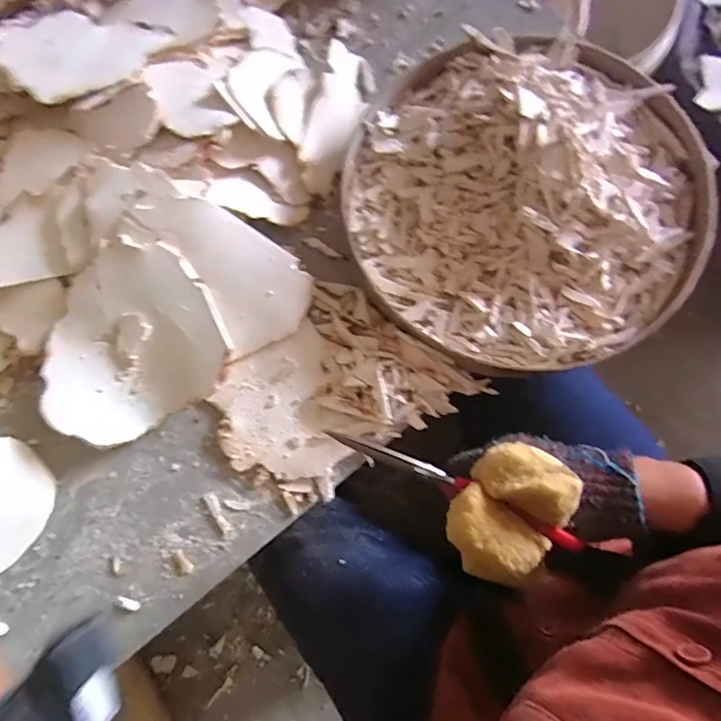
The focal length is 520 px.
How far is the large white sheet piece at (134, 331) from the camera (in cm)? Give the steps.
Opposite edges: (118, 240), (118, 445)
True size ≈ 17.2 cm
Apparent size = 445 − 240 = 205 px
Depth = focal length × true size / apparent size = 520 × 17.2 / 205 = 43.6 cm
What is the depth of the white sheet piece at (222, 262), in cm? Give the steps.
Opposite edges: (166, 198), (272, 343)
True size ≈ 15.2 cm
Apparent size = √((272 − 166)² + (343 − 198)²) = 180 px
Depth = focal length × true size / apparent size = 520 × 15.2 / 180 = 43.9 cm
